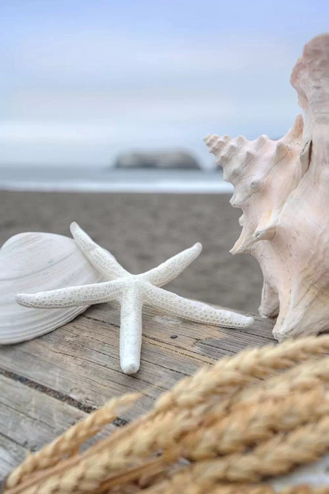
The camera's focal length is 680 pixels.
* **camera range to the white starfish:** 36.1 cm
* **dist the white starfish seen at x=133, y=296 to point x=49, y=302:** 4.5 cm
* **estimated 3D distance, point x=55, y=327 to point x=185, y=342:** 7.0 cm
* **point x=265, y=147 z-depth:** 34.9 cm
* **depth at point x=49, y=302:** 34.4 cm
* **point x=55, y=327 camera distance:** 35.6 cm
